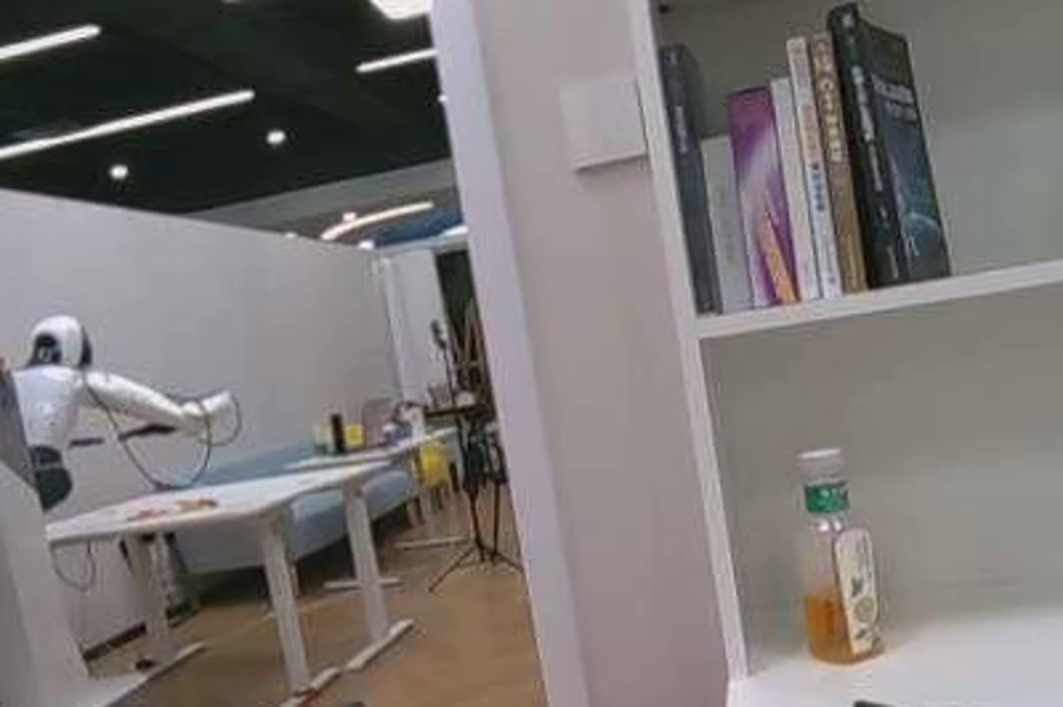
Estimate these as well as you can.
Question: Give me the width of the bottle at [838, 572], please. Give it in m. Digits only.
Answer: 0.066

